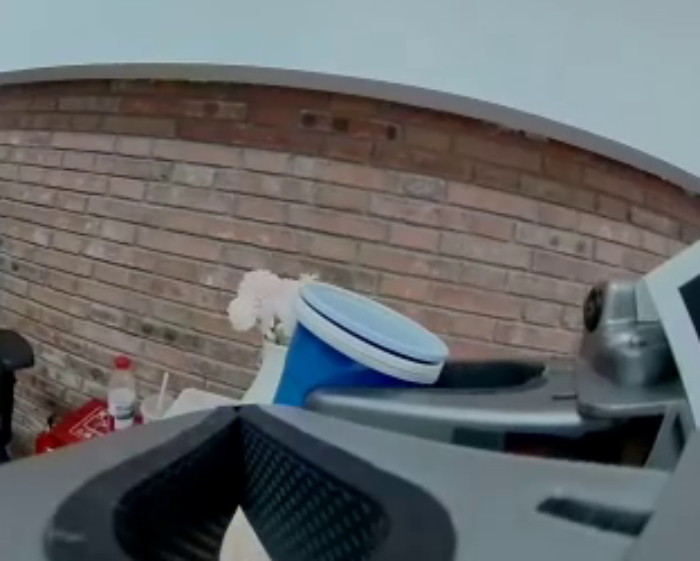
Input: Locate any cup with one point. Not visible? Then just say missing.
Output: (357, 342)
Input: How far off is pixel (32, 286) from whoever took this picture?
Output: Depth: 706 mm.
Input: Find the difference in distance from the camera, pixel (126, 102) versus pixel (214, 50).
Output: 110 mm more distance.
